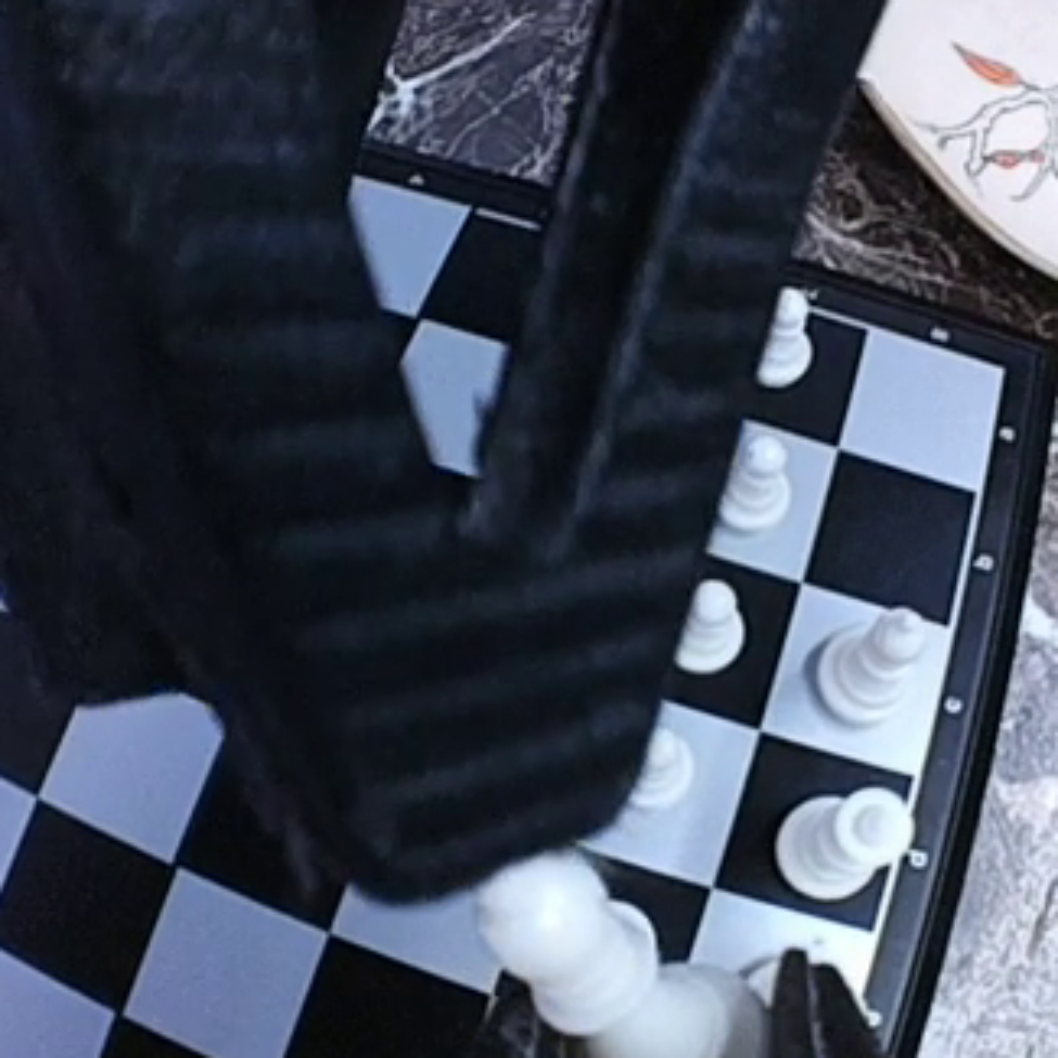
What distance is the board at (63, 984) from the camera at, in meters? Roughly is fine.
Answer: Approx. 0.17 meters.
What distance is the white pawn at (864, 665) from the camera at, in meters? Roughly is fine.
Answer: Approx. 0.19 meters.
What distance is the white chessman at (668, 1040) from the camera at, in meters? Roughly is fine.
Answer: Approx. 0.08 meters.
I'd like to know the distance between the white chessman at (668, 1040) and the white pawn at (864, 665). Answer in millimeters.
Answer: Approx. 124 millimeters.
